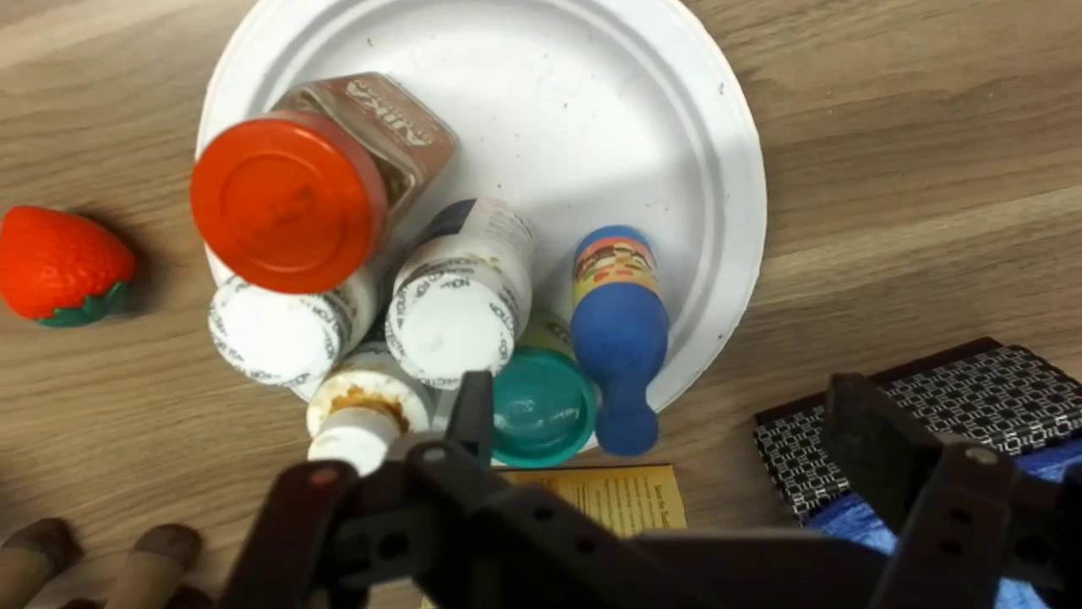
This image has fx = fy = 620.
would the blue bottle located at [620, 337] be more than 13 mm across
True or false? true
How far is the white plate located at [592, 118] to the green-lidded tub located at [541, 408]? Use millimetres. Estimated: 112 mm.
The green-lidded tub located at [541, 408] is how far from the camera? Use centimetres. Approximately 23.0 cm.
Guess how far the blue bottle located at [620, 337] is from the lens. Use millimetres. About 186 mm from the camera.
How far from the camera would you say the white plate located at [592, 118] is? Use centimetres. Around 23.8 cm.
